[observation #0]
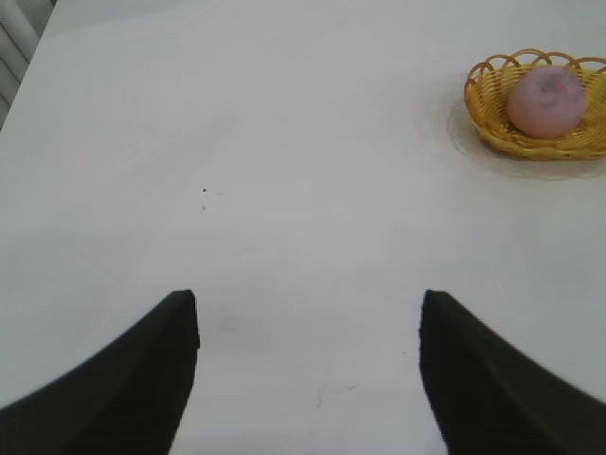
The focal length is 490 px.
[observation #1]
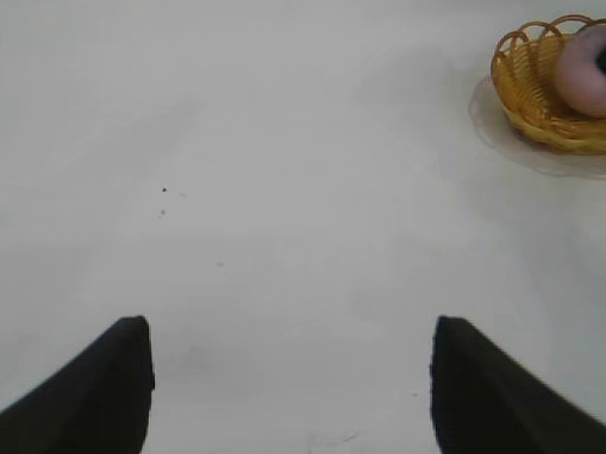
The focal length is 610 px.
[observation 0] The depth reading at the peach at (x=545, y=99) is 378 mm.
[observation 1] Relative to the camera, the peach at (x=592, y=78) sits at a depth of 380 mm.
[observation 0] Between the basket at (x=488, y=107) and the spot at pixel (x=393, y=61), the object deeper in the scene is the spot at pixel (x=393, y=61).
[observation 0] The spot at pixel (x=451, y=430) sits 102 mm from the camera.
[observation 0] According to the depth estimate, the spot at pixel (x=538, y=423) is 68 mm from the camera.
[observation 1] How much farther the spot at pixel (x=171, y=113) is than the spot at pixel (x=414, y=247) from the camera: 65 mm.
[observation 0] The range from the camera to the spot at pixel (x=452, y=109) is 436 mm.
